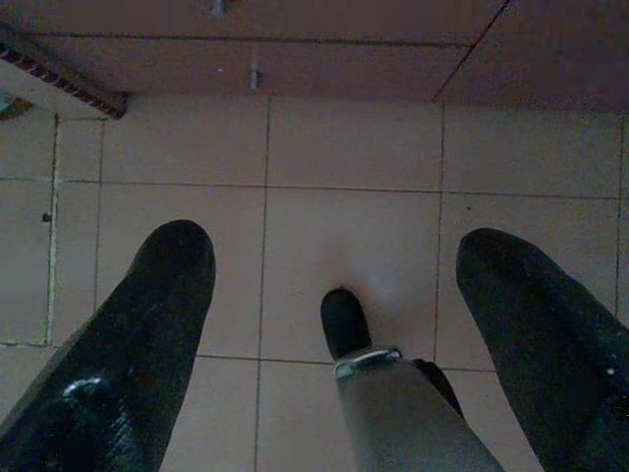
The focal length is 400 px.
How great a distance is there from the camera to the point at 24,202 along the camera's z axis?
68.5cm

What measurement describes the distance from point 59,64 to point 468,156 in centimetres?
61.0

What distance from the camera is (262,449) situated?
0.67 meters

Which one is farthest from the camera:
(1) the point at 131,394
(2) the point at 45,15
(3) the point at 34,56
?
(3) the point at 34,56

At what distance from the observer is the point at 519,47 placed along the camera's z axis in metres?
0.46

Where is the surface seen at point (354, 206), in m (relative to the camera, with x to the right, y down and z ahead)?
(0.060, -0.047, 0.661)

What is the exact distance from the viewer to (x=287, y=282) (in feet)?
2.19

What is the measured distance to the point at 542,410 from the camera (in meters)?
0.07

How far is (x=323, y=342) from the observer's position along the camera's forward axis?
0.67 m

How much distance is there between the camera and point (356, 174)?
661mm

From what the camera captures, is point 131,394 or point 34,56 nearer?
point 131,394

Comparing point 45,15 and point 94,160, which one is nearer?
point 45,15

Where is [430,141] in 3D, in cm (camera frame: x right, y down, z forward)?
(18.7, -15.4, 65.5)

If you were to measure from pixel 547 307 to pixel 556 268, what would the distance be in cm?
1.1

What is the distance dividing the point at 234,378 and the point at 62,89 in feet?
1.67

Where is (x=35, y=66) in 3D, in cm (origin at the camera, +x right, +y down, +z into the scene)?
(-35.4, -21.0, 49.5)

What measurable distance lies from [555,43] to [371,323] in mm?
461

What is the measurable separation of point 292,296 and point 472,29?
456 millimetres

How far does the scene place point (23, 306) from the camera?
685 millimetres

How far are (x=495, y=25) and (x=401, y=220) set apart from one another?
0.32 meters

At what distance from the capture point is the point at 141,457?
0.06 meters

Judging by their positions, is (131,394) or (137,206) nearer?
(131,394)

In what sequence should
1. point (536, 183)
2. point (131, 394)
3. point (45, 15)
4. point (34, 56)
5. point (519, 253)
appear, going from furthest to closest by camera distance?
point (536, 183) > point (34, 56) > point (45, 15) > point (519, 253) > point (131, 394)
